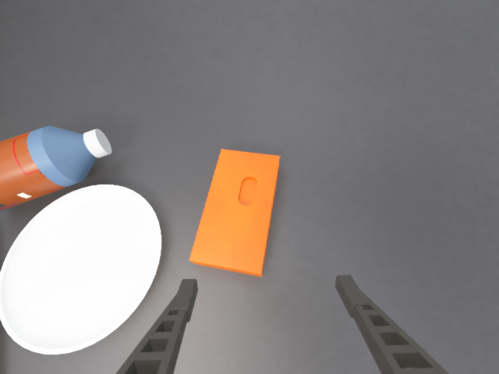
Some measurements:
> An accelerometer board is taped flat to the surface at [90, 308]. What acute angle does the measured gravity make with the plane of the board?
90°.
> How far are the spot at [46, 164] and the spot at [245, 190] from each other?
8 inches.
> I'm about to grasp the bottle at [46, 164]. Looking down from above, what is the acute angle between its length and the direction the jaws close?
21°.
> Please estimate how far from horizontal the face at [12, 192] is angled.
79°.
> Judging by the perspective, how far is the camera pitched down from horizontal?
63°.
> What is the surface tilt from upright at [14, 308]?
59°.
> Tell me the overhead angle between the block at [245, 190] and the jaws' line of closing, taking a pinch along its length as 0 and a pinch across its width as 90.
78°.
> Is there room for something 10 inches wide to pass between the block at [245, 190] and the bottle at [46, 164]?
No.
